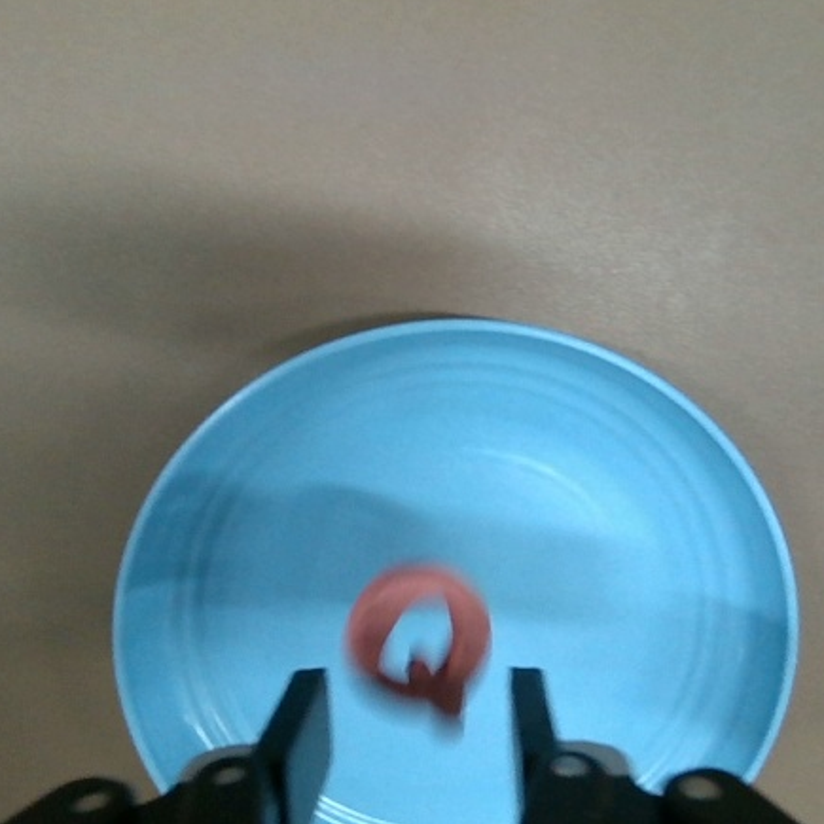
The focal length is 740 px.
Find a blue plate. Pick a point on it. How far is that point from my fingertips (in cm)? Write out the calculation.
Where the fingertips would meet: at (418, 703), depth ≈ 16.4 cm
Blue plate: at (510, 453), depth ≈ 22.0 cm
Ahead = object depth − fingertip depth = 22.0 − 16.4 = 5.6 cm
Right of the fingertips ≈ 2.4 cm
Down from the fingertips ≈ -5.5 cm
Straight-line distance = √(ahead² + right² + down²) = √(5.6² + 2.4² + (-5.5)²) = 8.2 cm
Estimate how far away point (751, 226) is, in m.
0.212
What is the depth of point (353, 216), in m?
0.207
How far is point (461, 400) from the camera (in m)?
0.214
